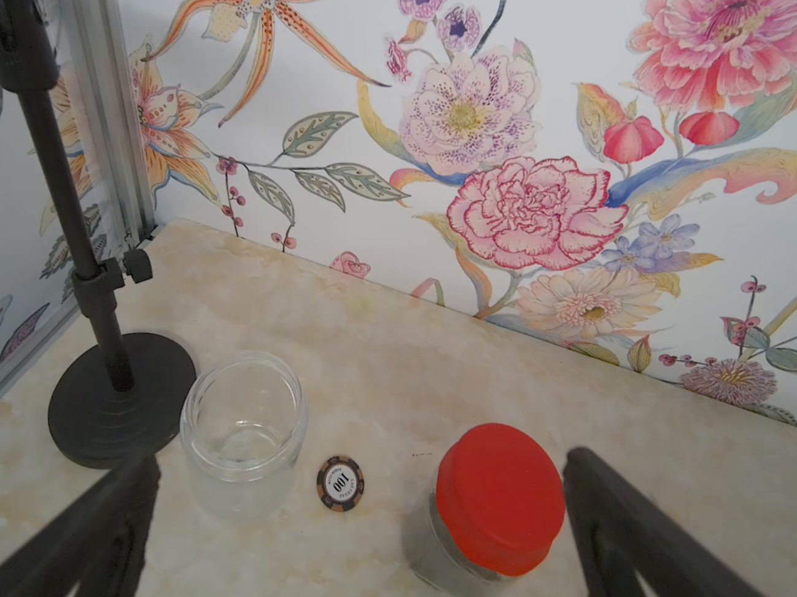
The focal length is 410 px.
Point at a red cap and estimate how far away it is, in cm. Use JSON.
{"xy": [501, 493], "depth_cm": 23.0}
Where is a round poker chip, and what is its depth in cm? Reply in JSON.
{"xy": [341, 478], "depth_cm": 34.7}
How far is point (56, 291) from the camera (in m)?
0.459
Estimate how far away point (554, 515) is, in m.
0.227
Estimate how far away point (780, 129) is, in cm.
31.7
